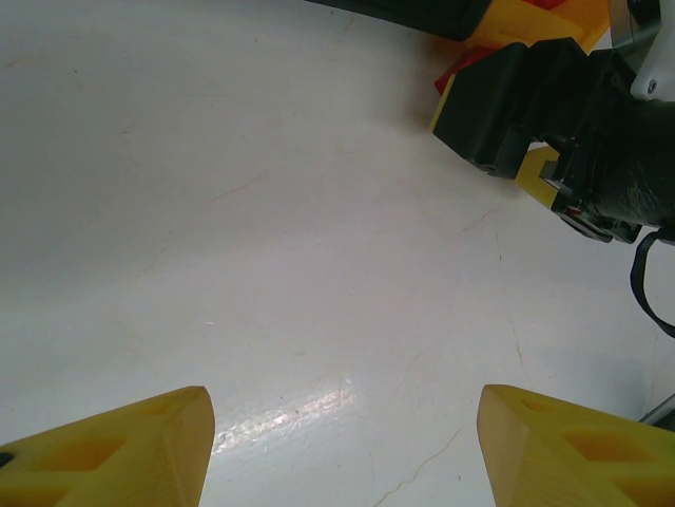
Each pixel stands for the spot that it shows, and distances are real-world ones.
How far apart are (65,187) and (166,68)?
0.067 metres

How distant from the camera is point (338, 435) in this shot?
0.739 feet

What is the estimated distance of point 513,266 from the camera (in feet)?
1.021

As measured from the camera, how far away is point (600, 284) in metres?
0.381

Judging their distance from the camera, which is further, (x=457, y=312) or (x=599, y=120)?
(x=457, y=312)

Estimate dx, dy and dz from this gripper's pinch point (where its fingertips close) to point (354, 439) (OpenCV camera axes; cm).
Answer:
(0.8, 7.0, 13.8)

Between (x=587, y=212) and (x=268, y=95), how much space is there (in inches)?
6.60

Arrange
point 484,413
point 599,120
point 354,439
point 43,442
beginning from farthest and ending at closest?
1. point 354,439
2. point 599,120
3. point 484,413
4. point 43,442

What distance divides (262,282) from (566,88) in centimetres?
16.8

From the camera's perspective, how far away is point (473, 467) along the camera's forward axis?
0.283 meters

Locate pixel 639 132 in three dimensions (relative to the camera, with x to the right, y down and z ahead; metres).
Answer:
(0.127, -0.050, 0.172)

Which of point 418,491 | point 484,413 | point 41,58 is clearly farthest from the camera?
point 418,491

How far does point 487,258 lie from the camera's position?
0.296m

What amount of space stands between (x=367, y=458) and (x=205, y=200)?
16.8 cm

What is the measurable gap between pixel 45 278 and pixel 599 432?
180 millimetres

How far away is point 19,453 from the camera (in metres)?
0.065

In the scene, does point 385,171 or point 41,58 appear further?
point 385,171

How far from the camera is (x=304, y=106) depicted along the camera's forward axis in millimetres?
219

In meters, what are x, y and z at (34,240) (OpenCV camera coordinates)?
(-0.115, -0.005, 0.155)

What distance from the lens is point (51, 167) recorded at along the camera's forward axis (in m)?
0.159

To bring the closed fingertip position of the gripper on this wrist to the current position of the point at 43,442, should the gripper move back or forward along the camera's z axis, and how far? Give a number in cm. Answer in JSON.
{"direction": "back", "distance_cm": 2.5}

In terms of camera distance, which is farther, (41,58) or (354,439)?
(354,439)

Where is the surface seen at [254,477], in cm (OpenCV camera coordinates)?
(-4.0, 10.9, 20.0)

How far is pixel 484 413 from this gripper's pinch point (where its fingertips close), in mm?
31

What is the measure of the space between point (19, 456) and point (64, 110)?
0.470 feet

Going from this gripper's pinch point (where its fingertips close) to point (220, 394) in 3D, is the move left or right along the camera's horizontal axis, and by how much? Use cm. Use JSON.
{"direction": "left", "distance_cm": 5.6}

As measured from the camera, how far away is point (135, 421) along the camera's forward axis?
0.245ft
